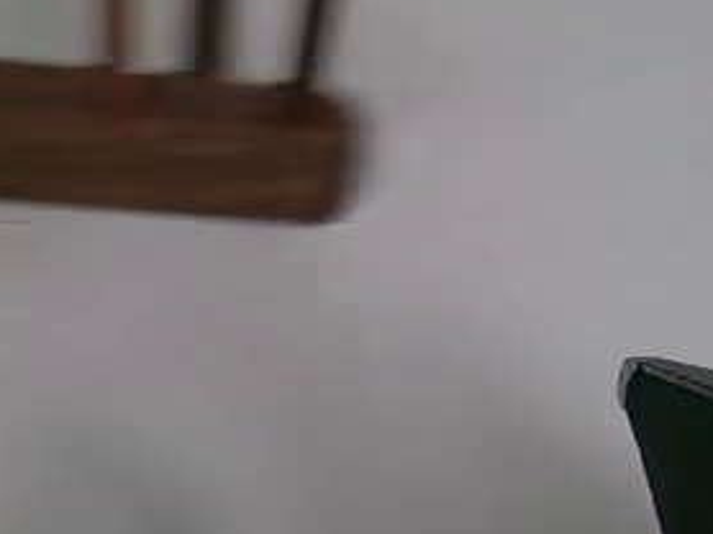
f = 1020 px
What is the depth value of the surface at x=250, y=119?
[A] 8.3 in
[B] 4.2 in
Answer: A
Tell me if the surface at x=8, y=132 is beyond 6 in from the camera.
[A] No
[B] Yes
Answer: B
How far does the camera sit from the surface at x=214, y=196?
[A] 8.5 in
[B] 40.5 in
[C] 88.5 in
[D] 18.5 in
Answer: A
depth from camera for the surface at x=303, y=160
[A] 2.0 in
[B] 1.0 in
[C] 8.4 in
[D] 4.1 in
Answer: C
